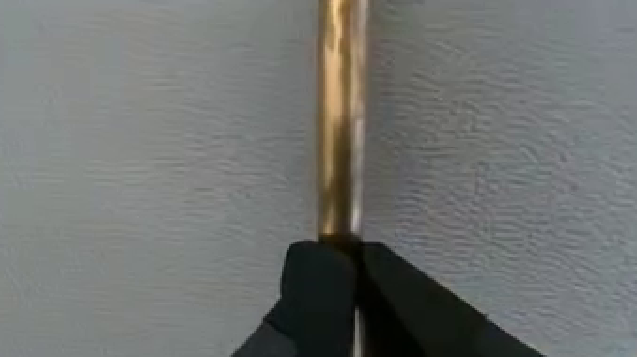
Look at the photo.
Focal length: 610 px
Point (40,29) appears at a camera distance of 12 centimetres.
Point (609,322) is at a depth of 12 centimetres.
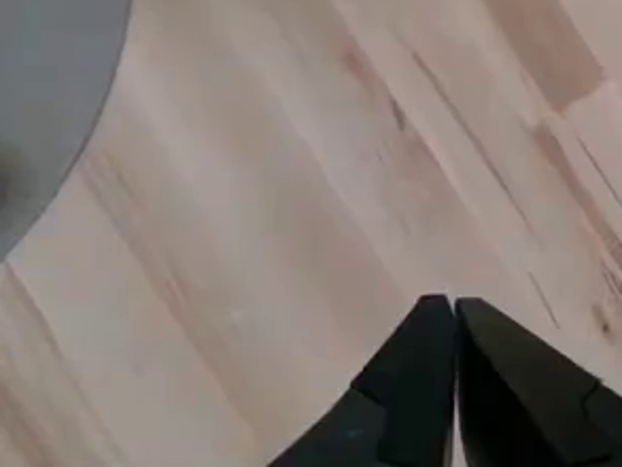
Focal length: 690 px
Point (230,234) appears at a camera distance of 30 centimetres.
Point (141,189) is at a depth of 30 centimetres.
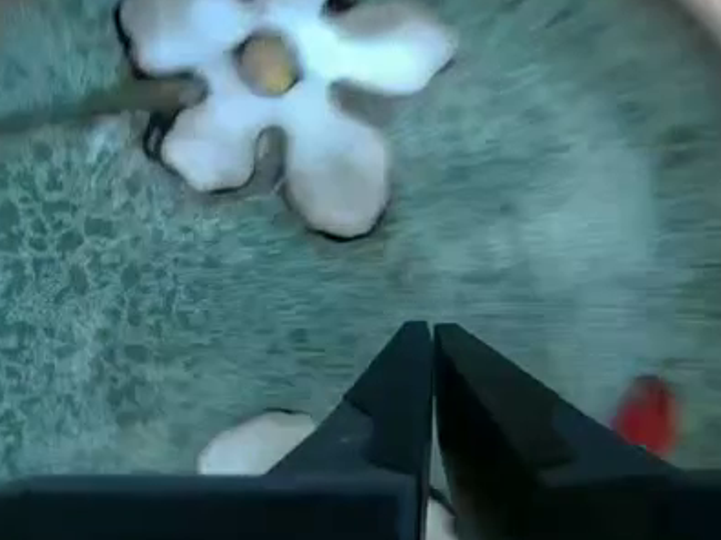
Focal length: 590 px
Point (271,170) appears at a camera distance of 13 centimetres.
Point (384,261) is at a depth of 14 centimetres.
